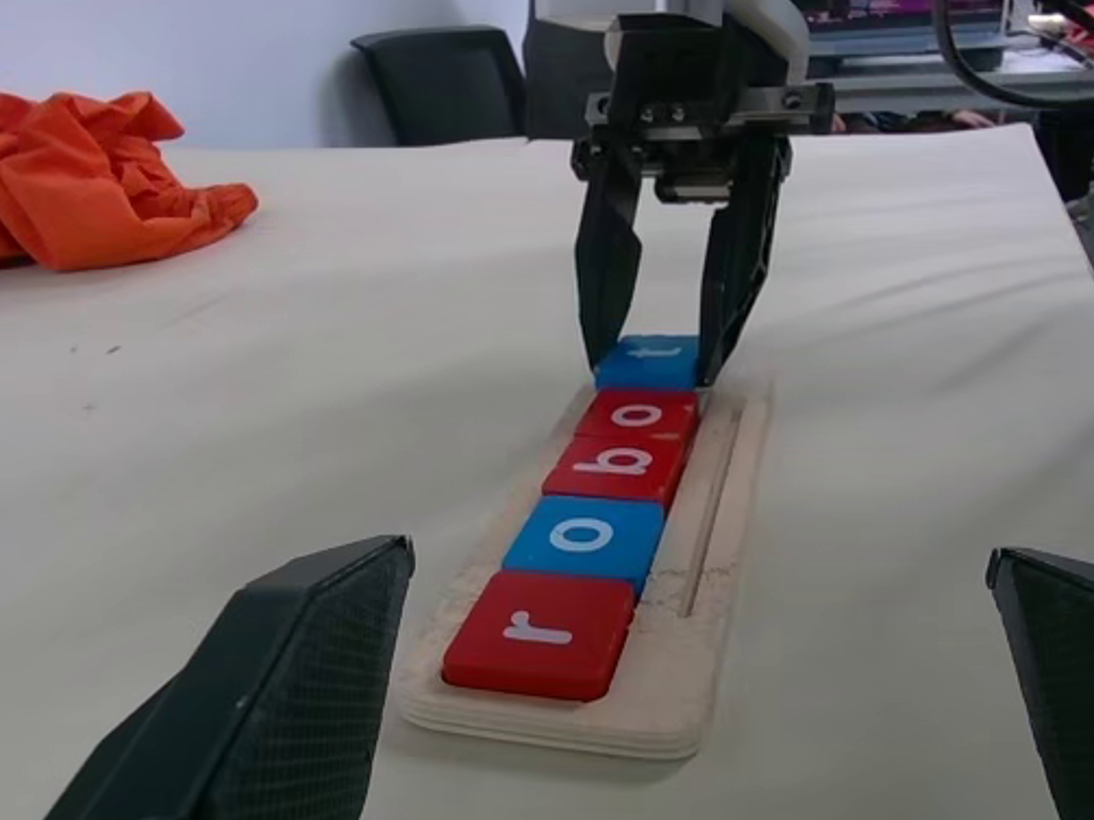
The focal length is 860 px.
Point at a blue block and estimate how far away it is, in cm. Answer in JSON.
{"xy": [570, 536], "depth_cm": 18.0}
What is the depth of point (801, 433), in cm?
23.7
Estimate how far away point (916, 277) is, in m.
0.350
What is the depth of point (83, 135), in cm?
43.6
